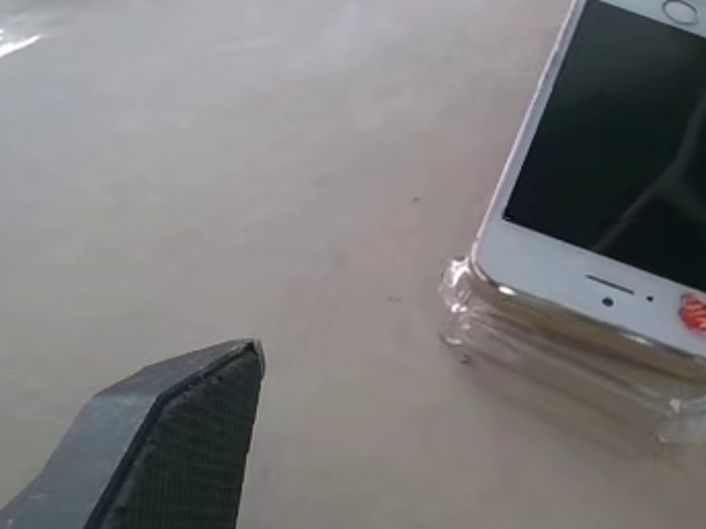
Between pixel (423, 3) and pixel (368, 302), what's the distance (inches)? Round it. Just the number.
5
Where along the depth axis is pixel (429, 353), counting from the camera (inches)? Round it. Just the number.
6
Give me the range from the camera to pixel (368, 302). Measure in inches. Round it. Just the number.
7
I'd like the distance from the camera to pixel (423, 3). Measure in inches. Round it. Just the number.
10
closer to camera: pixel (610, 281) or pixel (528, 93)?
pixel (610, 281)
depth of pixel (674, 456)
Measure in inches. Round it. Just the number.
5
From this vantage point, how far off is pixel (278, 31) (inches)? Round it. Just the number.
9
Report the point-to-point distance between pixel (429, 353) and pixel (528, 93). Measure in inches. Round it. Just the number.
4
